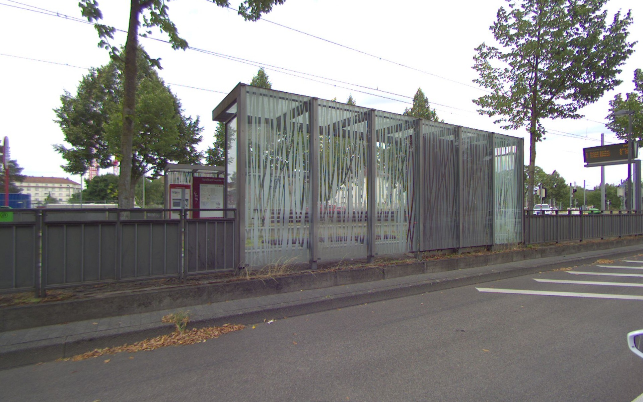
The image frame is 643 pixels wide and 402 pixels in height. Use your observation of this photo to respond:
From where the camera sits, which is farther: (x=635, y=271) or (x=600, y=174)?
(x=600, y=174)

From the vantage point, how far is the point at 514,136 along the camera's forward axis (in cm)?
827

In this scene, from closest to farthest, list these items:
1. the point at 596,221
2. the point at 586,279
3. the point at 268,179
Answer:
the point at 268,179, the point at 586,279, the point at 596,221

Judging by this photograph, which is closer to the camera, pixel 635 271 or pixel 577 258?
pixel 635 271

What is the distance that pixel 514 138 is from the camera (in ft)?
27.4

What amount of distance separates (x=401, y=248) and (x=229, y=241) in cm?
400

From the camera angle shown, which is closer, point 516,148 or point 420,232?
point 420,232

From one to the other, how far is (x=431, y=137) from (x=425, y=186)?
1007 mm

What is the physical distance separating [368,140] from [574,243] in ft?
25.2

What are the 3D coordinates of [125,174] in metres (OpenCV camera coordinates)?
(-2.71, -0.38, 4.50)

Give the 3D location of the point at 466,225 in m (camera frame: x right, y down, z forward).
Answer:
(3.22, 0.48, 7.47)

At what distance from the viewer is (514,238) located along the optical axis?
816cm

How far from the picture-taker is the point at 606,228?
434 inches

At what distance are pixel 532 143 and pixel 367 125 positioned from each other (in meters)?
6.20

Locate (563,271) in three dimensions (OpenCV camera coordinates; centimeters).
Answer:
(528, 144, 728)

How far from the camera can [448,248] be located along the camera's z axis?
725 cm

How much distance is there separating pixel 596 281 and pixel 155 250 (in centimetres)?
767

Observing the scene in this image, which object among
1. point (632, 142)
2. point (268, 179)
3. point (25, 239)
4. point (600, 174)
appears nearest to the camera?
point (25, 239)

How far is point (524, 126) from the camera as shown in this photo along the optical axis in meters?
9.43

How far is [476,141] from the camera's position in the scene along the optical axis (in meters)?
7.70

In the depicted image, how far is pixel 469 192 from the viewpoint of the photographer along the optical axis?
7.55 m

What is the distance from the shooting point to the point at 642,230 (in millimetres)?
12981

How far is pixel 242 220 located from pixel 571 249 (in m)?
9.52
